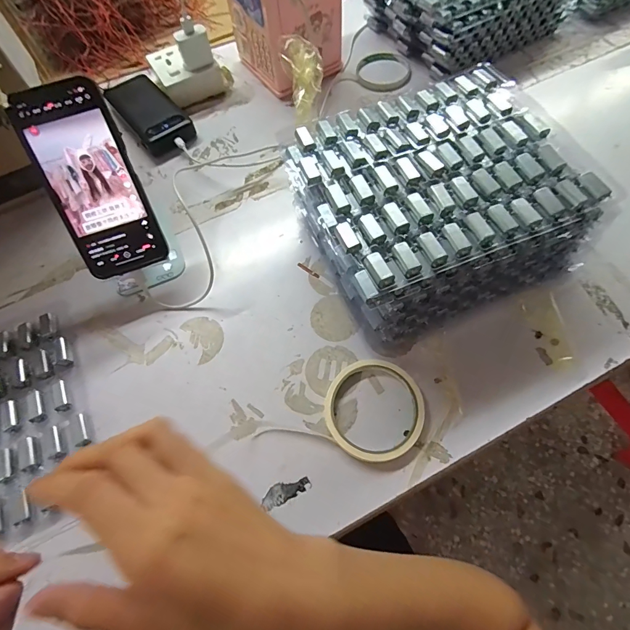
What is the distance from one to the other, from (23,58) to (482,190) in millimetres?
516

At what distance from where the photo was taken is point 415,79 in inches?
21.55

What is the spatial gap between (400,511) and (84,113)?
1054 mm

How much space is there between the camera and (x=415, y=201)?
33.1 centimetres

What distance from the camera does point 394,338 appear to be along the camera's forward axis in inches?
14.43

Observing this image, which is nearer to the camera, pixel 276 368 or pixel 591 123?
pixel 276 368

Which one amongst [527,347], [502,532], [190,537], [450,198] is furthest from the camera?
[502,532]

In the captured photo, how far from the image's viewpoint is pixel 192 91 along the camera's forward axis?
542 millimetres

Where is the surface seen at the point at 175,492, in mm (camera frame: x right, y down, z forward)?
(-66, 84, 172)

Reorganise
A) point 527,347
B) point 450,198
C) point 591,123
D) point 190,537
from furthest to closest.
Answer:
point 591,123 → point 527,347 → point 450,198 → point 190,537

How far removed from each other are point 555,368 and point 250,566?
1.088 feet

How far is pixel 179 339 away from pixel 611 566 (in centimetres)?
113.8

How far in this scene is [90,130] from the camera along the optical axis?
0.343m

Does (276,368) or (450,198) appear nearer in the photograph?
(450,198)

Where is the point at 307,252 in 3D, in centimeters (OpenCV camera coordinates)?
(-0.9, -7.4, 43.2)

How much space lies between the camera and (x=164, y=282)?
0.423 meters

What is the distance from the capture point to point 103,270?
0.383 metres

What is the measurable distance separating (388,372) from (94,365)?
0.996ft

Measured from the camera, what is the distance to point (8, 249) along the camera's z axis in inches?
17.89

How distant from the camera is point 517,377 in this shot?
35.7 cm

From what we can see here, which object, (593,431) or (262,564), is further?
(593,431)

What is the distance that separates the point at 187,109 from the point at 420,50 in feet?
1.186

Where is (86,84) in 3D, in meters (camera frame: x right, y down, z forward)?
(-0.208, -0.210, 0.333)
